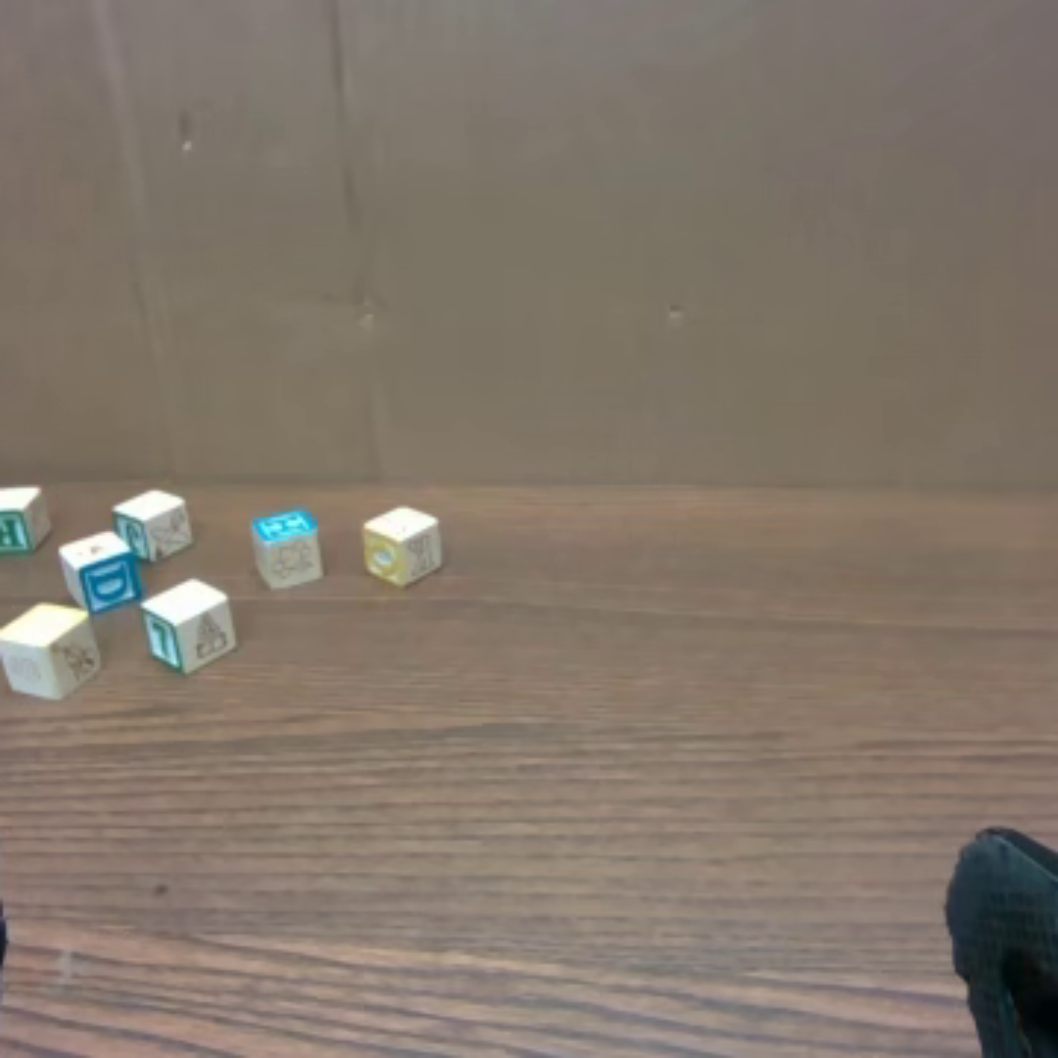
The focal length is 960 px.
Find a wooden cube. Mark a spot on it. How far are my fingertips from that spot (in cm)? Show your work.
Where the fingertips would meet: pixel (495, 875), depth: about 9.5 cm
Wooden cube: pixel (45, 645), depth: about 42.9 cm
Ahead = object depth - fingertip depth = 42.9 - 9.5 = 33.4 cm
Right of the fingertips: about -20.4 cm
Down from the fingertips: about 1.9 cm
Distance = sqrt(ahead^2 + right^2 + down^2) = sqrt(33.4^2 + (-20.4)^2 + 1.9^2) = 39.2 cm
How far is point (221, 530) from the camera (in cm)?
60.0
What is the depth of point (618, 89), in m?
0.536
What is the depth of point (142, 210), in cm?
60.2
